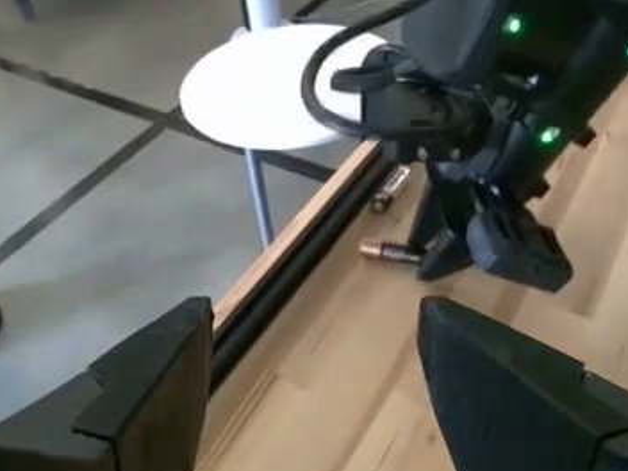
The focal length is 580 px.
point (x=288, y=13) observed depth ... 273 centimeters
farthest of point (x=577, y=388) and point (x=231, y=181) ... point (x=231, y=181)
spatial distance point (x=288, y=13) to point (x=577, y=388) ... 287 centimeters
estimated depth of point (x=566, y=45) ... 29 centimeters
